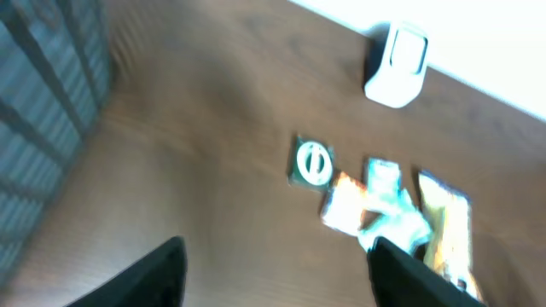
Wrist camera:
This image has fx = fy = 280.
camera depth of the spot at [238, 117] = 41.7 cm.
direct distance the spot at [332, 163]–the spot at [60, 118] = 33.7 cm.
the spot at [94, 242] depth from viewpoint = 31.2 cm.
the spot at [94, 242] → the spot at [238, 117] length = 24.1 cm.
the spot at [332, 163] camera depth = 42.7 cm.
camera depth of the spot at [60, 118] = 24.4 cm.
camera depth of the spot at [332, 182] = 44.0 cm.
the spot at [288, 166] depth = 42.3 cm.
